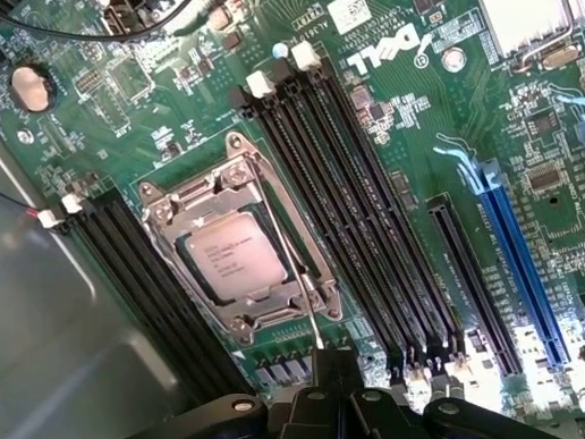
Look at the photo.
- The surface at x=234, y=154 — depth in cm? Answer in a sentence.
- Looking through the camera, the surface at x=234, y=154 is about 20.2 cm away.
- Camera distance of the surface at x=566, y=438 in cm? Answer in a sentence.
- The range from the camera to the surface at x=566, y=438 is 20.7 cm.
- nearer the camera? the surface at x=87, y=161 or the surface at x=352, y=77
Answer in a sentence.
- Comparing the surface at x=87, y=161 and the surface at x=352, y=77, the smaller distance from the camera belongs to the surface at x=352, y=77.
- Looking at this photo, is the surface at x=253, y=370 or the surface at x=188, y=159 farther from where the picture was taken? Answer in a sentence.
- Comparing the surface at x=188, y=159 and the surface at x=253, y=370, the more distant object is the surface at x=253, y=370.
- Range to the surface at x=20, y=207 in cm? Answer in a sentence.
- The camera sees the surface at x=20, y=207 at a depth of 23.5 cm.
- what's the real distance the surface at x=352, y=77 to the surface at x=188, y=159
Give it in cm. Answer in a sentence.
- Going straight from the surface at x=352, y=77 to the surface at x=188, y=159 covers 8.4 cm.
